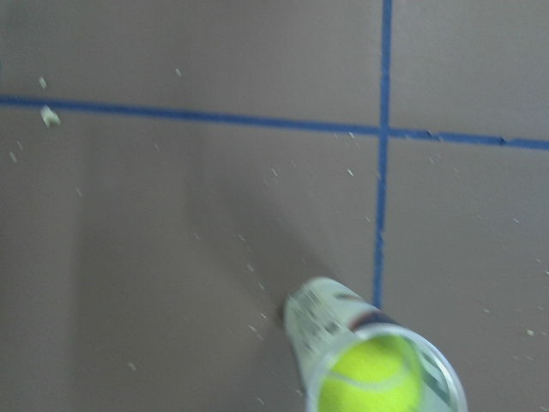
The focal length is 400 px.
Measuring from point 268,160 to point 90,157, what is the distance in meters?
0.182

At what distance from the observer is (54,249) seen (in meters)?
0.405

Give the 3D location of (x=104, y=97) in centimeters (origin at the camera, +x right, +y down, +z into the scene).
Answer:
(-17.5, -11.3, 40.9)

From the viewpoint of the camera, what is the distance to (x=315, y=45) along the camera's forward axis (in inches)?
16.60

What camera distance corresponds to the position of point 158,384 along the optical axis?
41.5 cm

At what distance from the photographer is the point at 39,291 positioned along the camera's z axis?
1.322 feet

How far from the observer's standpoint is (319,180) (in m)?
0.425

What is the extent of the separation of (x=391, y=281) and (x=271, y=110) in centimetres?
21.8

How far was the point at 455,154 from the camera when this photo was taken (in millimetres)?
421

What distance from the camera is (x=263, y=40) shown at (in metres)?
0.419

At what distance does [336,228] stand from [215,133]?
0.529 ft

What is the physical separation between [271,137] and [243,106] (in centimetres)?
4.4

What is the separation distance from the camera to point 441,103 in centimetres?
42.7

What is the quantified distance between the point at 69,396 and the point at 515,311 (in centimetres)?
46.3

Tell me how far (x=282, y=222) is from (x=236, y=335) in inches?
4.99

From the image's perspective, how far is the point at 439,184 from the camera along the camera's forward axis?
41.8 cm

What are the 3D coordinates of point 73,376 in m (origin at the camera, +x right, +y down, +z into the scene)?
(-0.206, 0.173, 0.407)

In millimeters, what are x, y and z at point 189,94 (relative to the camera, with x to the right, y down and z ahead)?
(-88, -117, 412)
